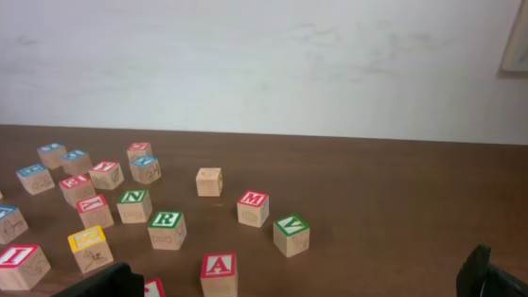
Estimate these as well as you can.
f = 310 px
Suppose the picture were reflected as in a mirror. Where would the cube near (88, 242) sit relative to the gripper, right or left?
right
Facing the lens head-on, would the block near (20, 266) be off to your right or left?
right
